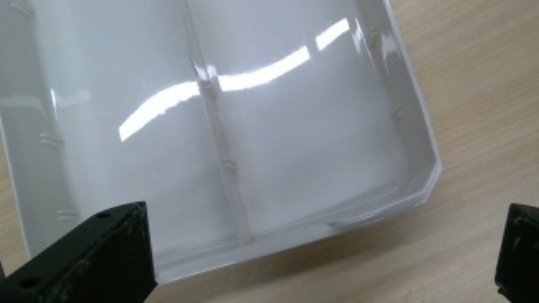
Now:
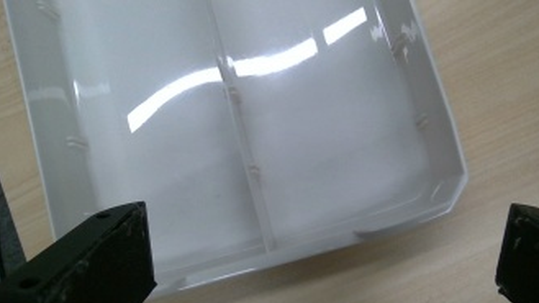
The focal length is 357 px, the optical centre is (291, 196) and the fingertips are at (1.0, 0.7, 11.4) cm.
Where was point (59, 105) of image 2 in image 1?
[34, 113]
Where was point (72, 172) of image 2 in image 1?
[46, 173]
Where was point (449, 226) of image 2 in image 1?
[427, 219]
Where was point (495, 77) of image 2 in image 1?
[470, 69]
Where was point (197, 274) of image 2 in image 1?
[171, 270]
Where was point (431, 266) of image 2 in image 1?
[410, 259]
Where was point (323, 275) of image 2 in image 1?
[300, 270]
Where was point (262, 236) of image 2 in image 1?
[237, 231]
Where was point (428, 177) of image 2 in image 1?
[405, 169]
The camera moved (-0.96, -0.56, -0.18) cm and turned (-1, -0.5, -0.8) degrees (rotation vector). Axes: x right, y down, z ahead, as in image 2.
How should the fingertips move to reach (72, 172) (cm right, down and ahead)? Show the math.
Same point in image 1: (46, 173)
Lens distortion: small
Without the rotation = (46, 173) rotated by (1, 0.5, 0.8) degrees = (51, 164)
Shift in x = 51 − 72 = -21 px
Pixels from centre = 51 − 291 = -240 px
Depth = (focal length × move right − pixels from centre × move ahead) ÷ shift = (357 × (-0.96) − (-240) × (-0.18)) ÷ (-21) = (-342.72 − 43.2) ÷ (-21) = -385.92 ÷ (-21) = 18.4 cm
Right of the camera = (x − centre x) × depth ÷ focal length = (72 − 291) × 18.4 ÷ 357 = -11.3 cm
Down from the camera = (y − centre y) × depth ÷ focal length = (172 − 196) × 18.4 ÷ 357 = -1.2 cm
From the fingertips = (right, down, depth) − fingertips = (-11.3, -1.2, 18.4) − (1.0, 0.7, 11.4) = (-12.3, -1.9, 7.0) cm
Between the fingers? no
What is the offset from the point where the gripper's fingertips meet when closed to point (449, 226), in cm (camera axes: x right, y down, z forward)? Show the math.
Same point in image 1: (427, 219)
Lens distortion: small
Without the rotation = (427, 219) rotated by (1, 0.5, 0.8) degrees = (430, 215)
Shift in x = 430 − 449 = -19 px
Pixels from centre = 430 − 291 = 139 px
Depth = (focal length × move right − pixels from centre × move ahead) ÷ shift = (357 × (-0.96) − 139 × (-0.18)) ÷ (-19) = (-342.72 − (-25.02)) ÷ (-19) = -317.7 ÷ (-19) = 16.7 cm
Right of the camera = (x − centre x) × depth ÷ focal length = (449 − 291) × 16.7 ÷ 357 = 7.4 cm
Down from the camera = (y − centre y) × depth ÷ focal length = (226 − 196) × 16.7 ÷ 357 = 1.4 cm
From the fingertips = (right, down, depth) − fingertips = (7.4, 1.4, 16.7) − (1.0, 0.7, 11.4) = (6.4, 0.7, 5.3) cm
Between the fingers? no
